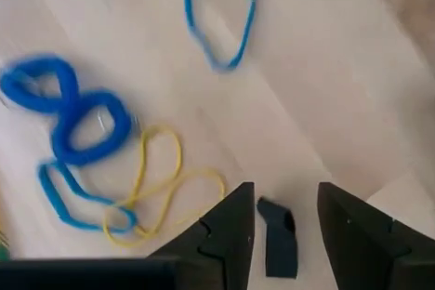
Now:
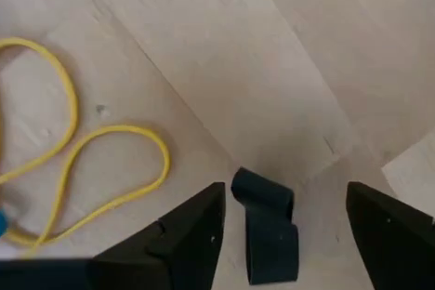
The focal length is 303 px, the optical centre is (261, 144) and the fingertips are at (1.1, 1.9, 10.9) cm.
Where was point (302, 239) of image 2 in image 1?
[301, 249]
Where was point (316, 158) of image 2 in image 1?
[308, 194]
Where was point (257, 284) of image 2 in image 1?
[270, 277]
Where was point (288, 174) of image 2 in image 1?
[291, 204]
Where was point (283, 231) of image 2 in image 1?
[287, 240]
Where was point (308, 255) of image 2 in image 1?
[305, 262]
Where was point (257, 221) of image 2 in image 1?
[272, 233]
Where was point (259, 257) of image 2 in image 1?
[272, 254]
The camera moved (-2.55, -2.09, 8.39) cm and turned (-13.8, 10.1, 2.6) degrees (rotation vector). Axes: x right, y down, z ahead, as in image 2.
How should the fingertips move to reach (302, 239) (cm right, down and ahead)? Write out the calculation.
In image 1: (301, 249)
Lens distortion: small
With the camera's turn undone = (301, 249) rotated by (13.8, -10.1, -2.6) degrees = (249, 171)
Shift in y = 171 − 239 = -68 px
Pixels from centre = 171 − 144 = 27 px
Depth = (focal length × move down − pixels from centre × move ahead) ÷ shift = (303 × (-2.09) − 27 × 8.39) ÷ (-68) = (-633.27 − 226.53) ÷ (-68) = -859.8 ÷ (-68) = 12.6 cm
Right of the camera = (x − centre x) × depth ÷ focal length = (302 − 261) × 12.6 ÷ 303 = 1.7 cm
Down from the camera = (y − centre y) × depth ÷ focal length = (239 − 144) × 12.6 ÷ 303 = 4.0 cm
Offset = (right, down, depth) − fingertips = (1.7, 4.0, 12.6) − (1.1, 1.9, 10.9) = (0.6, 2.1, 1.7) cm
Would closing now pinch that exact spot? no
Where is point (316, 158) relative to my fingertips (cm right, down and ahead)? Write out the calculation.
In image 1: (308, 194)
Lens distortion: small
With the camera's turn undone = (308, 194) rotated by (13.8, -10.1, -2.6) degrees = (254, 119)
Shift in x = 254 − 316 = -62 px
Pixels from centre = 254 − 261 = -7 px
Depth = (focal length × move right − pixels from centre × move ahead) ÷ shift = (303 × (-2.55) − (-7) × 8.39) ÷ (-62) = (-772.65 − (-58.73)) ÷ (-62) = -713.92 ÷ (-62) = 11.5 cm
Right of the camera = (x − centre x) × depth ÷ focal length = (316 − 261) × 11.5 ÷ 303 = 2.1 cm
Down from the camera = (y − centre y) × depth ÷ focal length = (158 − 144) × 11.5 ÷ 303 = 0.5 cm
Offset = (right, down, depth) − fingertips = (2.1, 0.5, 11.5) − (1.1, 1.9, 10.9) = (1.0, -1.4, 0.6) cm
Would closing now pinch that exact spot? maybe
